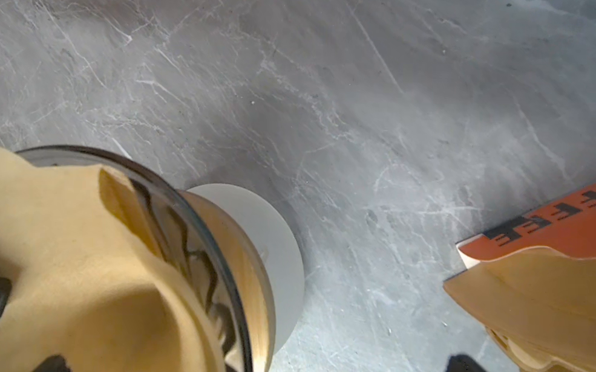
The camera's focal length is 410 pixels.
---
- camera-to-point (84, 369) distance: 140 mm
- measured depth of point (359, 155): 245 mm
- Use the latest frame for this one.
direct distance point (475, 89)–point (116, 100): 228 mm
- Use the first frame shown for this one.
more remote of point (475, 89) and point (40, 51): point (40, 51)
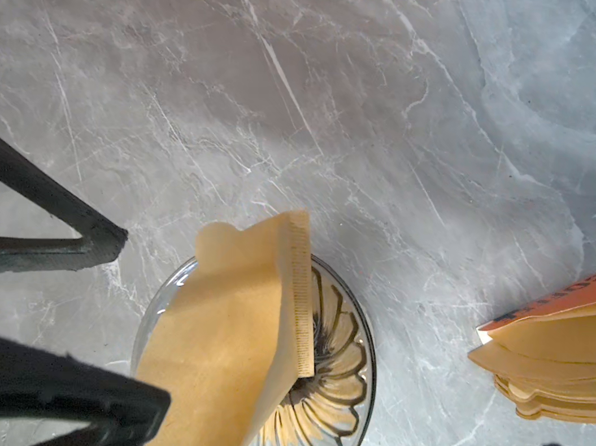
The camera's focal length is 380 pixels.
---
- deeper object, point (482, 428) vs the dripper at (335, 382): point (482, 428)
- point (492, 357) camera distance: 270 mm
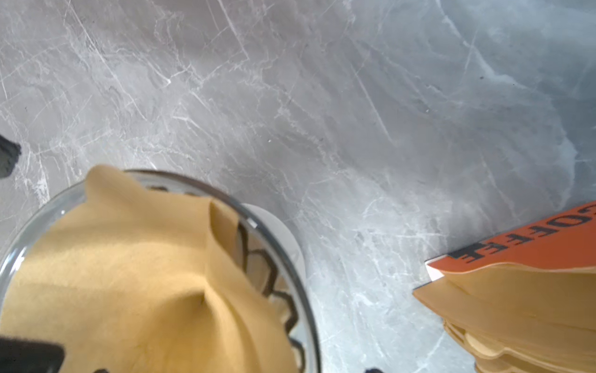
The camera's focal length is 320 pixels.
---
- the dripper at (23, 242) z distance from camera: 86 mm
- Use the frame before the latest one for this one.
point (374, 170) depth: 342 mm
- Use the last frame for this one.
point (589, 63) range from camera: 251 mm
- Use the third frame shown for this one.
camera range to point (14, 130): 262 mm
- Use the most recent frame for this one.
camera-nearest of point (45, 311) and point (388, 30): point (45, 311)
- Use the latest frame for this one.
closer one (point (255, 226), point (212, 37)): point (255, 226)
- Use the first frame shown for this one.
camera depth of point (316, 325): 255 mm
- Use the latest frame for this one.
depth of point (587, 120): 249 mm
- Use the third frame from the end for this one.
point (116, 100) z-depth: 271 mm
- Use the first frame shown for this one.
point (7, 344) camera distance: 131 mm
